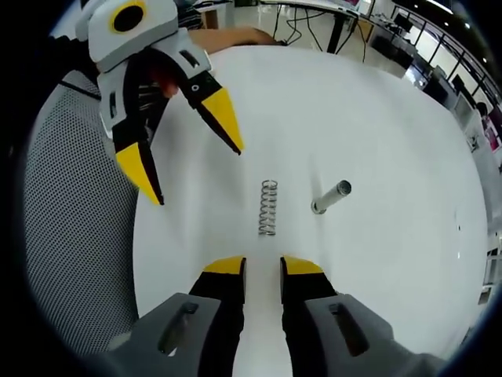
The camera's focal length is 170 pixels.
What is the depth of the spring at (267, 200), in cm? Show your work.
Physical span ≈ 5.7 cm
Edges: (266, 236), (268, 180)
Span in the image = √((268 − 266)² + (236 − 180)²) = 56 px
Depth = focal length × physical span ÷ span in the image = 170 × 5.7 ÷ 56 = 17.3 cm
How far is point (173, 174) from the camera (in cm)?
17.5
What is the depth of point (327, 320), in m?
0.04
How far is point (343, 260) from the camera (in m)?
0.14
